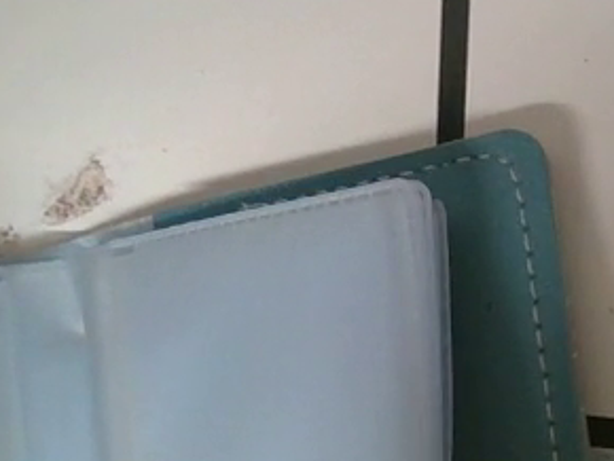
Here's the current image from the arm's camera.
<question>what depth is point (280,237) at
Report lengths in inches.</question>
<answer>4.4</answer>
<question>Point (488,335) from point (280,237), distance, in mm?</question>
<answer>30</answer>
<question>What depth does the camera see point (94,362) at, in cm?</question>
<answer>12.9</answer>
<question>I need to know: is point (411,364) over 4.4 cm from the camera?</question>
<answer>Yes.</answer>
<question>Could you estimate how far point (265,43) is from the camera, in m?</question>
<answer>0.128</answer>
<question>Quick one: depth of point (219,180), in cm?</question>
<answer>13.1</answer>
